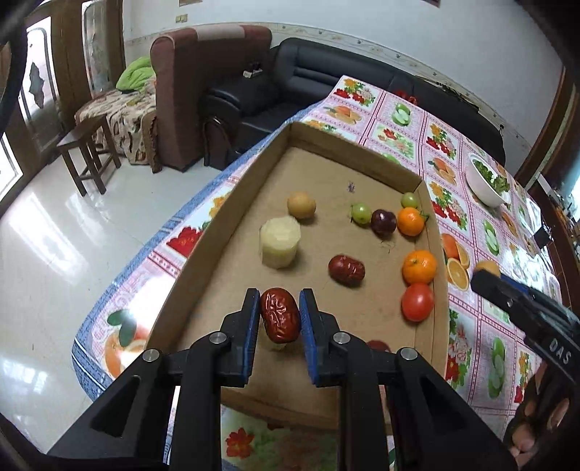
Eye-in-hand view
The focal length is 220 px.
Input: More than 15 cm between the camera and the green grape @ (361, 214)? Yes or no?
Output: Yes.
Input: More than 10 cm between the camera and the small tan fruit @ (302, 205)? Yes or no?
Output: Yes.
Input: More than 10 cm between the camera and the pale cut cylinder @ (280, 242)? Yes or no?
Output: Yes.
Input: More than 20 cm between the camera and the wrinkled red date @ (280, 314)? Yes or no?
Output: No.
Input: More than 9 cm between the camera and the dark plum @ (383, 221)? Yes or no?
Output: Yes.
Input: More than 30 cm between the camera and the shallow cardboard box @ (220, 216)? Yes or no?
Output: No.
